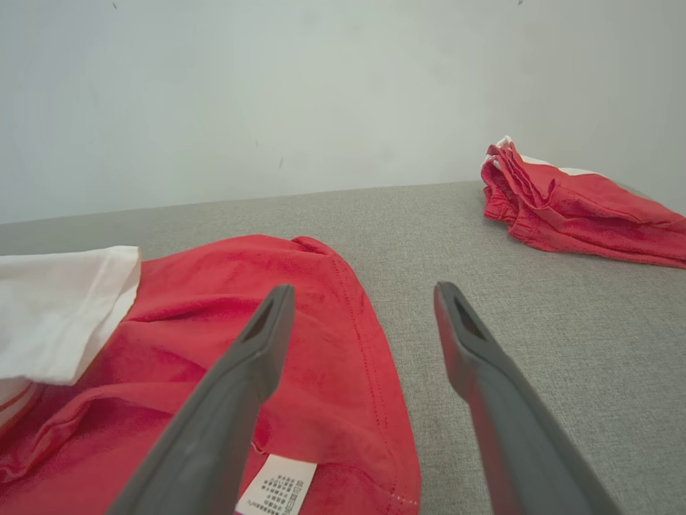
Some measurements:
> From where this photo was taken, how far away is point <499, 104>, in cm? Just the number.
53
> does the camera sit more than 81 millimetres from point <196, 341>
Yep.
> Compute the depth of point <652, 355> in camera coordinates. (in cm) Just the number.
20
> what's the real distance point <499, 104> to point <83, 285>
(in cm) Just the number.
57
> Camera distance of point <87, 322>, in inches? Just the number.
8
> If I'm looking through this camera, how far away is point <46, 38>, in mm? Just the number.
523
